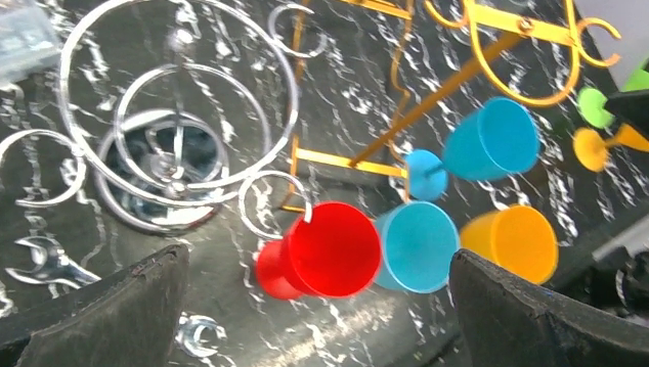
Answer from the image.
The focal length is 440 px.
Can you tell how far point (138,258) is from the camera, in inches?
18.5 inches
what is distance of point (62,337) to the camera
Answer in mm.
78 millimeters
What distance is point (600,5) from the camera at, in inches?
31.7 inches
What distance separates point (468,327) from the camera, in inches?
5.2 inches
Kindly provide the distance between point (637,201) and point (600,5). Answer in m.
0.359 meters
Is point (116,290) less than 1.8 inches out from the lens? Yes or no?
no
